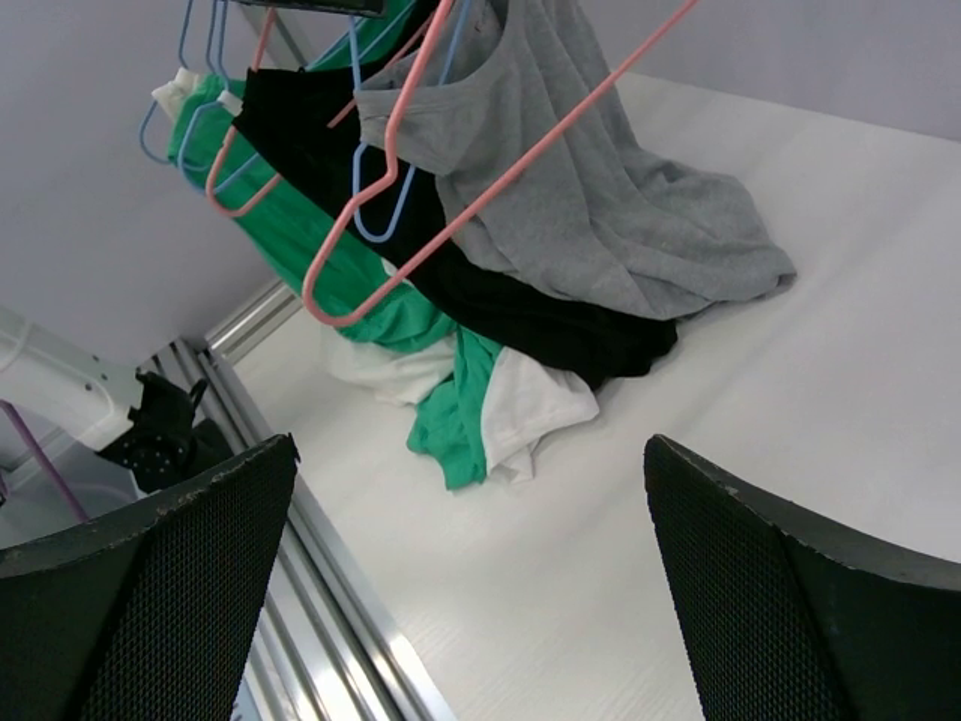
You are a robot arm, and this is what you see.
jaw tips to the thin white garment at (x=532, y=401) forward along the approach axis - 221 millimeters
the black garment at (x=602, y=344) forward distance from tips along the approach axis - 272 millimeters
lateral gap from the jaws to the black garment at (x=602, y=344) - Right by 114 millimeters
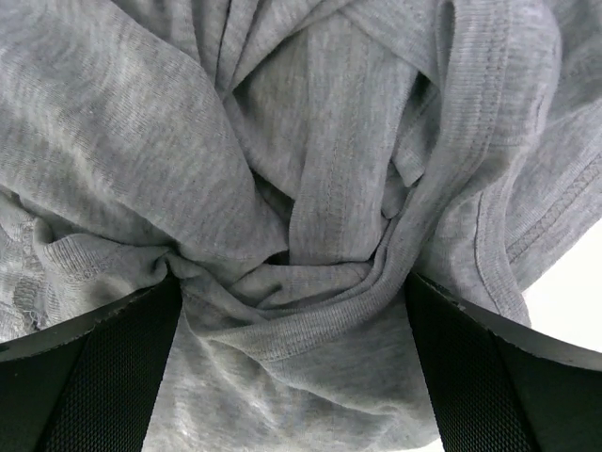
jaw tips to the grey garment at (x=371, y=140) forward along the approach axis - 15 millimeters
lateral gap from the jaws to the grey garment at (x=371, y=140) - Right by 26 millimeters
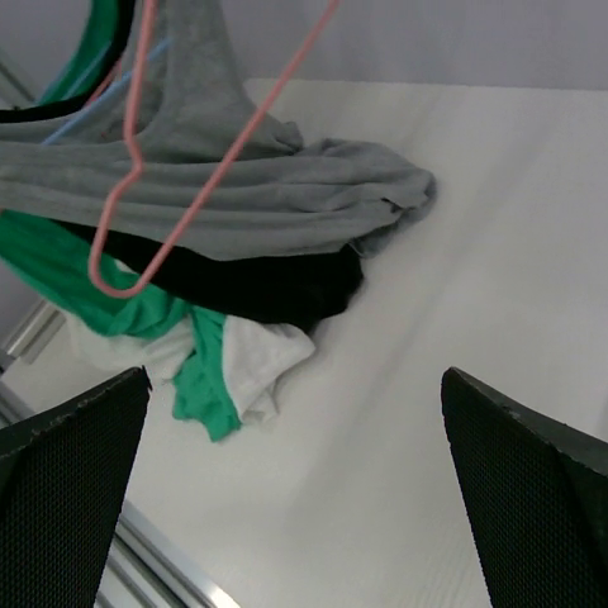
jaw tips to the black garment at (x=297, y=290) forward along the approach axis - 285 millimeters
